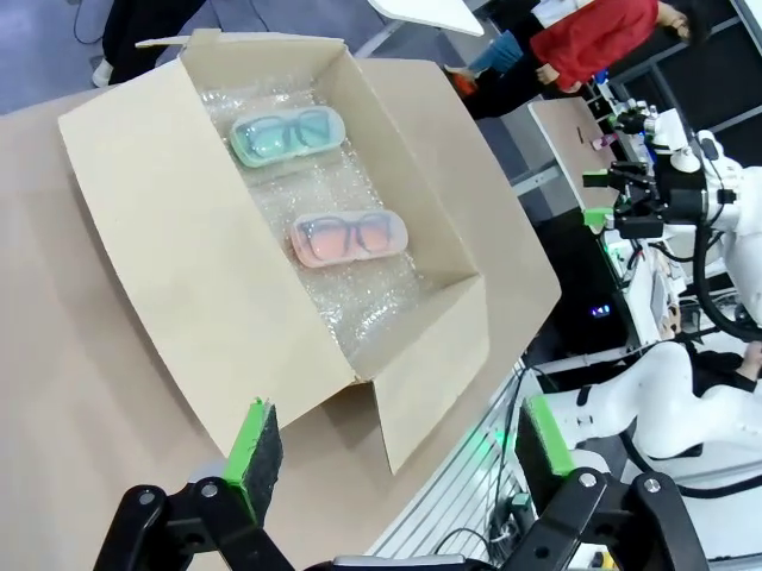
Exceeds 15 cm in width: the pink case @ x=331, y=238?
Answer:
Nope.
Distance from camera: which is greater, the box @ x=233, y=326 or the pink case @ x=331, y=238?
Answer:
The pink case.
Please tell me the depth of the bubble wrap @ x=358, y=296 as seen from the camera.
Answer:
20 in.
